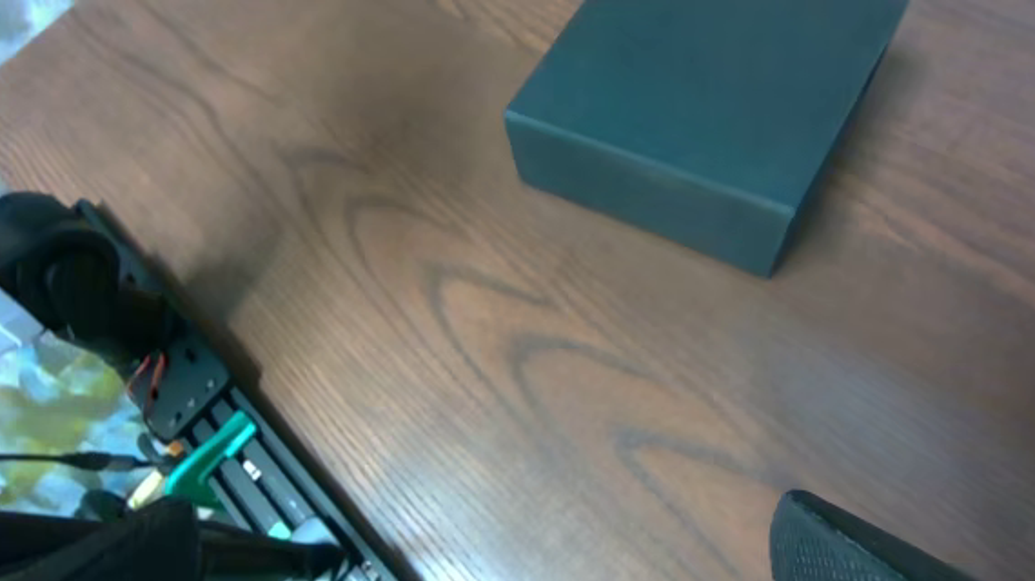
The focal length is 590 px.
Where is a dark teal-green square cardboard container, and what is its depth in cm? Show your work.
Location: (685, 102)
Endpoints: (563, 32), (835, 139)
Size in pixels = sqrt((835 - 563)^2 + (139 - 32)^2) = 292 px
Real size ≈ 19.7 cm
Depth = focal length * real size / size in pixels = 590 * 19.7 / 292 = 39.8 cm
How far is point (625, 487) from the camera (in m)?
0.37
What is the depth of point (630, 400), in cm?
39.4
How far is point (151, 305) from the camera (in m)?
0.46
